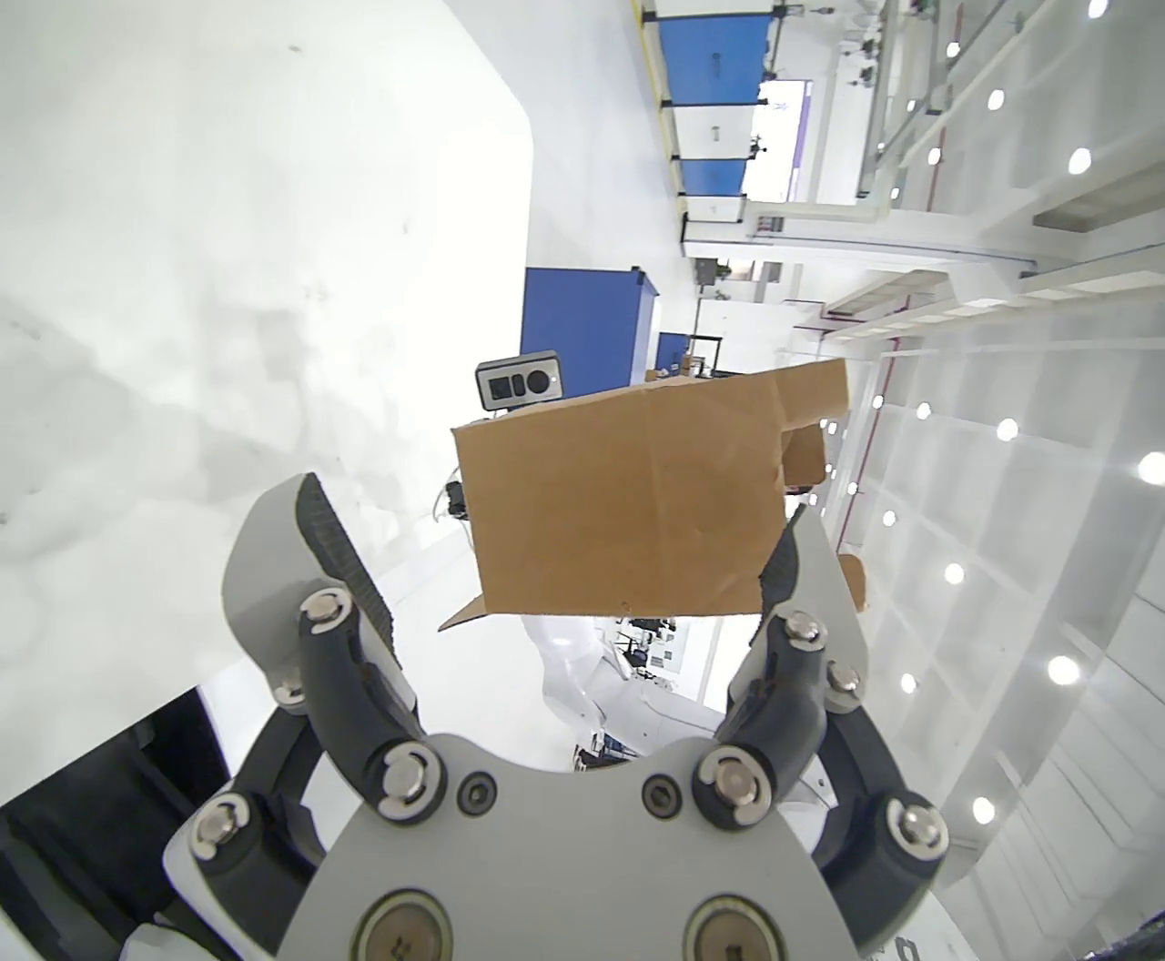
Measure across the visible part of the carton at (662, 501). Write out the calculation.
Real size ≈ 8.1 cm
Endpoints: (648, 384), (676, 616)
Apparent size = √((676 − 648)² + (616 − 384)²) = 234 px
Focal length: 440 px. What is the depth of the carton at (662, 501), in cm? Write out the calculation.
Depth = focal length × real size / apparent size = 440 × 8.1 / 234 = 15.2 cm
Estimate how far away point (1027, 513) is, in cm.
421.6
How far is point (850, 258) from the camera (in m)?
5.413
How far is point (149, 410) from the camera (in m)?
0.247
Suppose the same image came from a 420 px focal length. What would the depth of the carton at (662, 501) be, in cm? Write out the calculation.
Depth = focal length × real size / apparent size = 420 × 8.1 / 234 = 14.5 cm
